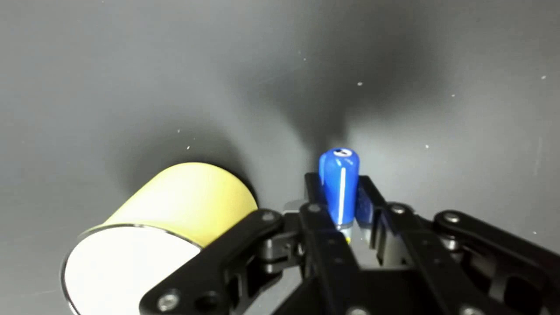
Q: Compute the depth of the surface at <163, 271> in camera coordinates.
a. 145 millimetres
b. 73 millimetres
A: a. 145 millimetres
Q: The surface at <199, 152> closer than 550 millimetres to the lens?
a. Yes
b. No
A: a. Yes
Q: How do the surface at <516, 99> and the surface at <92, 166> compare, which is closer to the camera?
a. the surface at <92, 166>
b. the surface at <516, 99>
A: b. the surface at <516, 99>
Q: Which has the larger distance to the camera, the surface at <99, 162> or the surface at <236, 230>?
a. the surface at <236, 230>
b. the surface at <99, 162>
A: b. the surface at <99, 162>
Q: What's the depth to the surface at <188, 194>?
a. 91 millimetres
b. 337 millimetres
c. 175 millimetres
d. 649 millimetres
A: c. 175 millimetres
